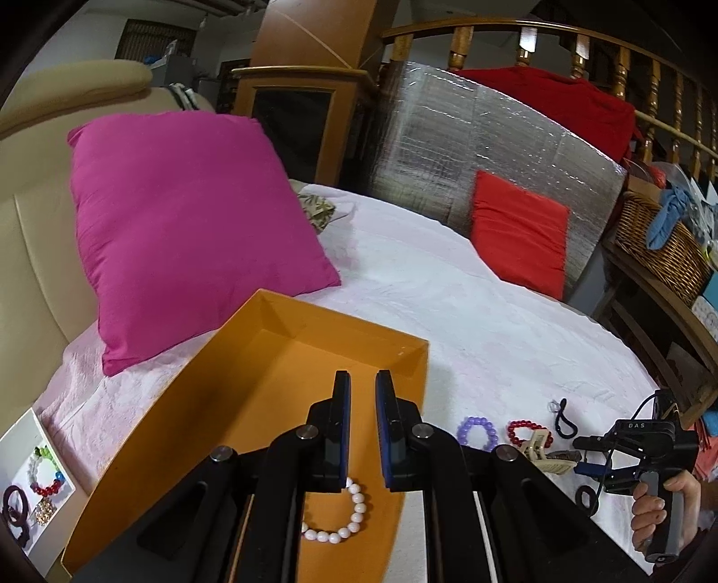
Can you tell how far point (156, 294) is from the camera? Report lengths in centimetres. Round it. 23 centimetres from the camera.
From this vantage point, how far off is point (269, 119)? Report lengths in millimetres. About 704 millimetres.
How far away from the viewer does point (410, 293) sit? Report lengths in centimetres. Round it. It's roughly 52 centimetres from the lens.
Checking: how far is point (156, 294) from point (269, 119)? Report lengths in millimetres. roughly 765 millimetres
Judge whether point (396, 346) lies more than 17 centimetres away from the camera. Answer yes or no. Yes.
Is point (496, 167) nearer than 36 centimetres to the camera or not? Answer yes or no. No.
